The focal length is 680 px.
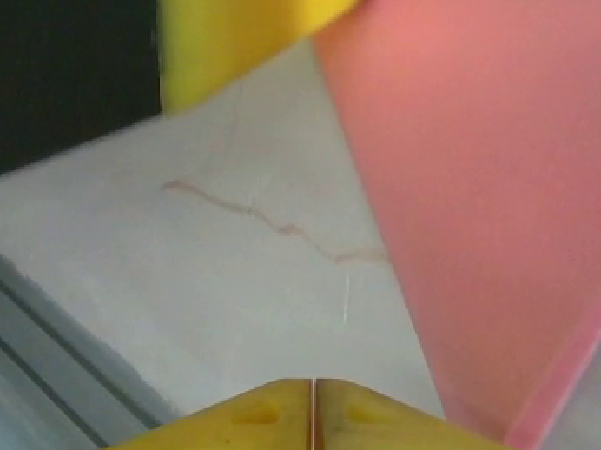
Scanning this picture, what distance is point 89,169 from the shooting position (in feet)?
0.57

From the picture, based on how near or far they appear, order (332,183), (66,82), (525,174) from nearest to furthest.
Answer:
(66,82) → (525,174) → (332,183)

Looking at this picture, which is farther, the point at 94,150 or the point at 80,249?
the point at 80,249

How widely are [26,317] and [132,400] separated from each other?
0.189 feet

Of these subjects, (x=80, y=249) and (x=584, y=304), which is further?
(x=80, y=249)

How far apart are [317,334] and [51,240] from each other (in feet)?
0.33

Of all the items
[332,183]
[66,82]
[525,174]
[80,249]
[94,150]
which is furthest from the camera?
[80,249]

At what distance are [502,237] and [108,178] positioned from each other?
104mm

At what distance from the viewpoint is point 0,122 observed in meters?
0.08

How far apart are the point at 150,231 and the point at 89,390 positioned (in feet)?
0.26

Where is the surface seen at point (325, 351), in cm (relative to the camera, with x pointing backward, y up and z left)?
(-13.9, -2.5, -0.5)

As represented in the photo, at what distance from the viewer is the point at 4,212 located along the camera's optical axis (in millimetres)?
217

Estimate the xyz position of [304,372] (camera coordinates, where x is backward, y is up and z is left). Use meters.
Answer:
(-0.146, -0.031, -0.001)

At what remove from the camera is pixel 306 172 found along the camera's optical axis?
0.411 feet

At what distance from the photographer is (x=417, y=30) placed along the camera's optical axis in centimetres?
10.0

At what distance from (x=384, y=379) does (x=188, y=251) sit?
0.06m

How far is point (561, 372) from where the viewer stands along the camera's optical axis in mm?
105

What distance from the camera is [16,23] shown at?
71 mm

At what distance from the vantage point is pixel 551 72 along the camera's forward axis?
0.09 meters

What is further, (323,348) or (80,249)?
(80,249)

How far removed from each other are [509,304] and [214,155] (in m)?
0.07

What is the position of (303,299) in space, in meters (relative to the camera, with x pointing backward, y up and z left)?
(-0.138, -0.015, -0.001)

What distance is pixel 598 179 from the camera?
91 mm
